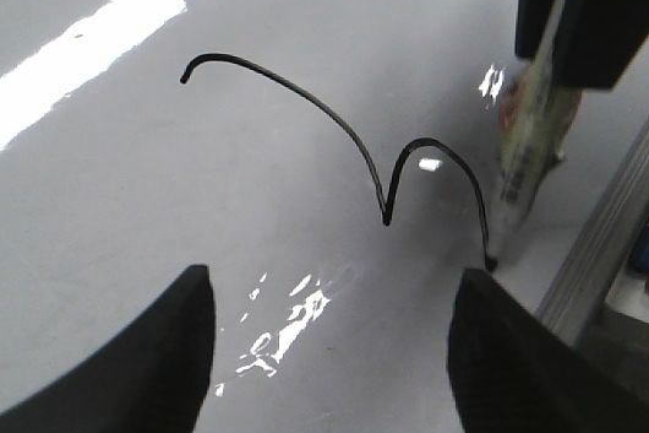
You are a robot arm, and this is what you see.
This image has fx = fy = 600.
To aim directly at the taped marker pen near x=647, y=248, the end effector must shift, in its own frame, down.
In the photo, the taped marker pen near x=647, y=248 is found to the right of the gripper.
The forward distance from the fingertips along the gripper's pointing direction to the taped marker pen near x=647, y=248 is 26.8cm.
